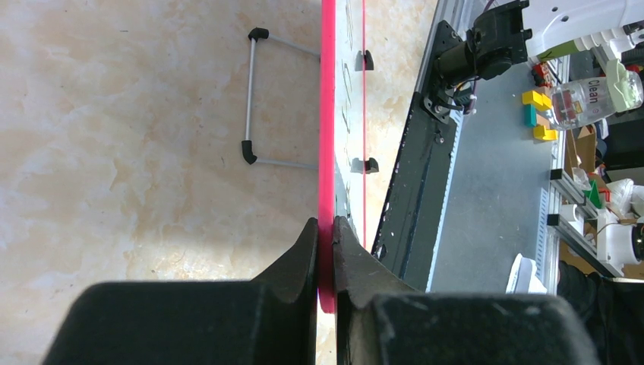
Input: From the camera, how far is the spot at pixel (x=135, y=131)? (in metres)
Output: about 0.294 m
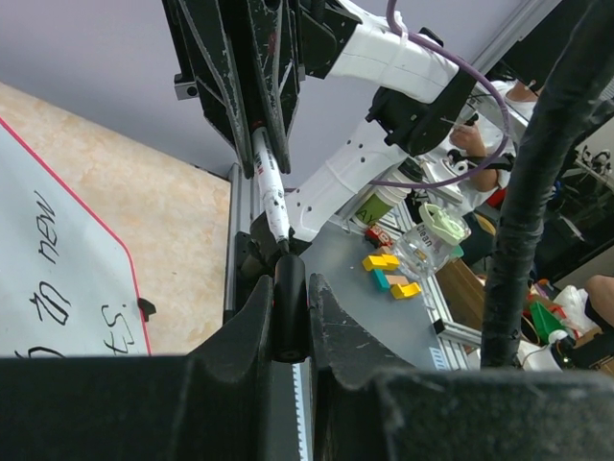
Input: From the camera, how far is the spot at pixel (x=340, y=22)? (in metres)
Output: about 0.341 m
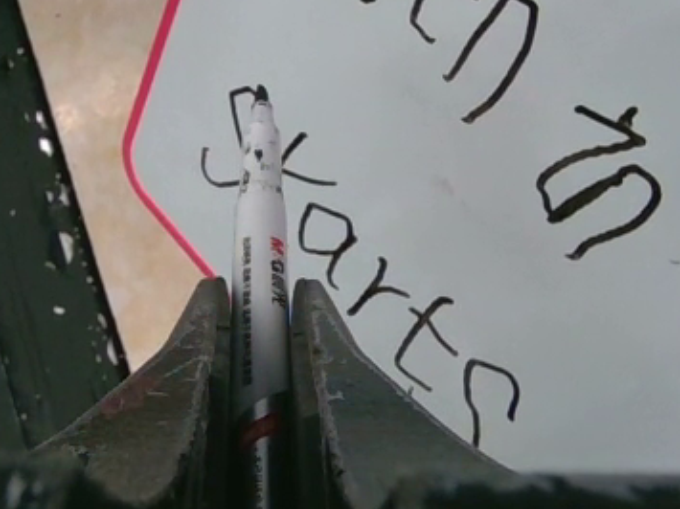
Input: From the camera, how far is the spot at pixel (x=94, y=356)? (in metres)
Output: about 0.452 m
